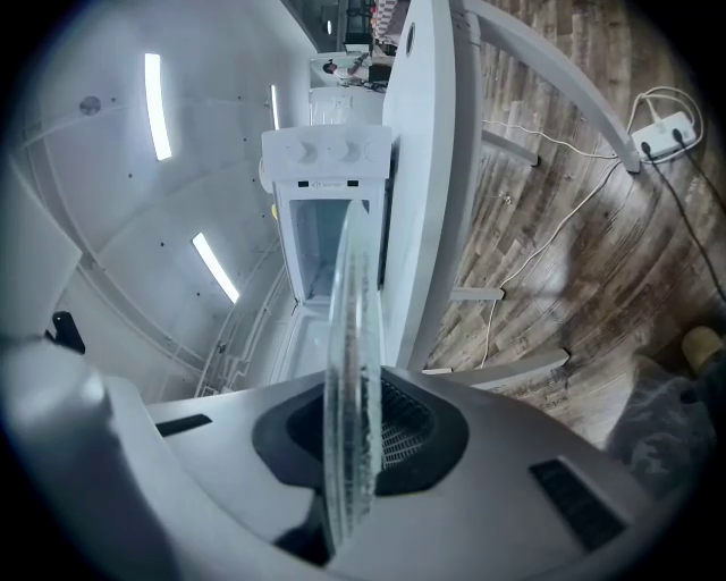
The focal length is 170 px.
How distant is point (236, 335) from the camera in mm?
2954

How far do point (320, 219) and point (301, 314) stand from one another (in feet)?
1.152

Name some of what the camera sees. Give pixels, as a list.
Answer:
- plate (348, 385)

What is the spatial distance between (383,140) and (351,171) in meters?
0.080

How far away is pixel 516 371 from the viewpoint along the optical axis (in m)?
0.370

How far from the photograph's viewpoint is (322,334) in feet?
1.388

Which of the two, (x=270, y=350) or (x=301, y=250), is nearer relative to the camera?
(x=301, y=250)

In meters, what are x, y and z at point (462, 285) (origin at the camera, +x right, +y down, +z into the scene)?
(0.743, -0.009, 1.208)

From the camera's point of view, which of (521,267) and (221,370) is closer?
(521,267)

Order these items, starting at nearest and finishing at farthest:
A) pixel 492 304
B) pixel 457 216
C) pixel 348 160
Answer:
pixel 457 216, pixel 348 160, pixel 492 304

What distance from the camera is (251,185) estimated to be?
11.088 ft

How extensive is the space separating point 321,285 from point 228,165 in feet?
13.502

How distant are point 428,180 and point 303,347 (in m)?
0.408

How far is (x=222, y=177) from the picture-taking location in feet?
8.116

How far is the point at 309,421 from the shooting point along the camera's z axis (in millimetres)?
63

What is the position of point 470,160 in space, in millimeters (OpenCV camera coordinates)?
(114, -136, 143)

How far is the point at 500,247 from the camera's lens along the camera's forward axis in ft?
2.605

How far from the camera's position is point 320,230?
617mm
